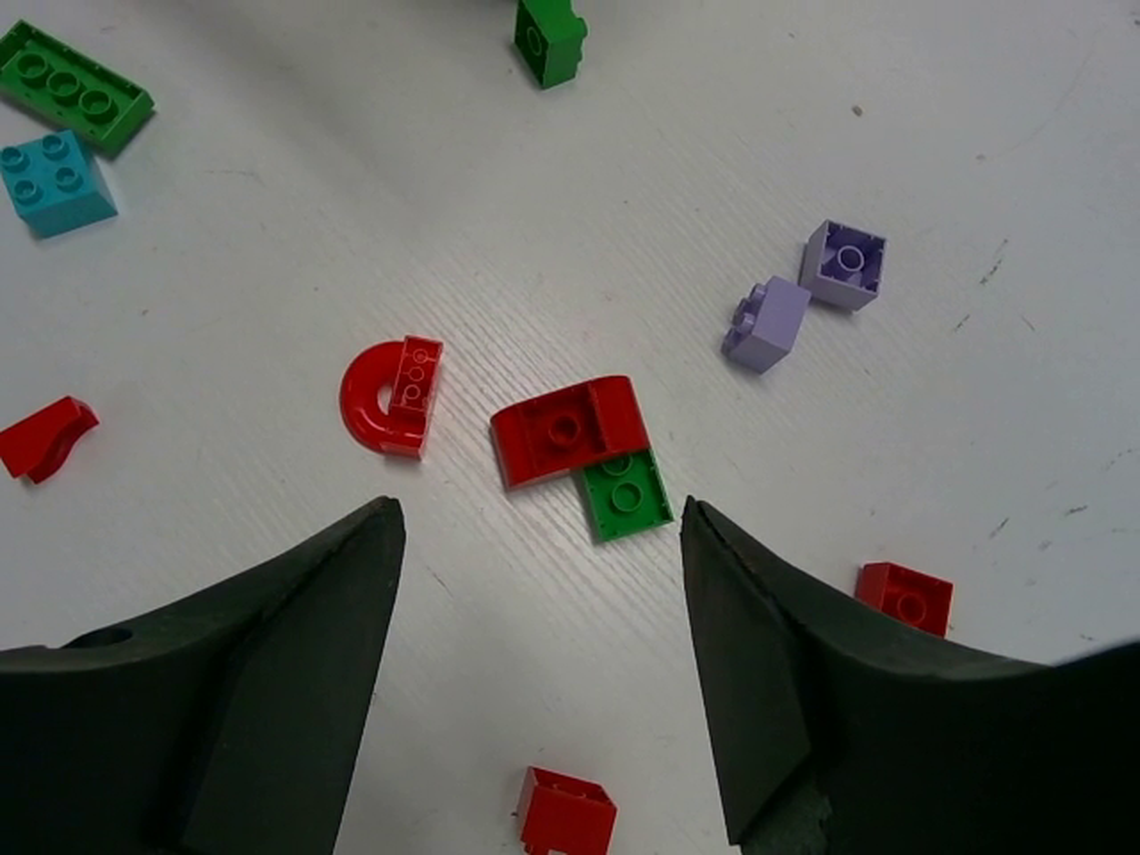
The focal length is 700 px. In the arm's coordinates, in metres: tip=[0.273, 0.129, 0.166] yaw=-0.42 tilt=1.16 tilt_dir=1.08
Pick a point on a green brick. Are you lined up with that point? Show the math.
Green brick: at (61, 84)
Spot straight below the gripper: (501, 569)
Gap right in the picture ~ -0.205 m
Gap up in the picture ~ 0.210 m
Picture right, in the arm's axes = (cos(yaw), sin(yaw)) = (cos(-0.42), sin(-0.42)) = (0.913, -0.408)
Picture up, in the arm's axes = (-sin(yaw), cos(yaw)) = (0.408, 0.913)
Move = gap right * picture right + gap up * picture up = -0.205 * (0.913, -0.408) + 0.210 * (0.408, 0.913) = (-0.101, 0.275) m
Goal = tip + move = (0.273, 0.129) + (-0.101, 0.275) = (0.172, 0.404) m
Length of the move = sqrt((-0.101)**2 + 0.275**2) = 0.293 m
Lined up (within 0.02 m)? 0.293 >= 0.02, so no
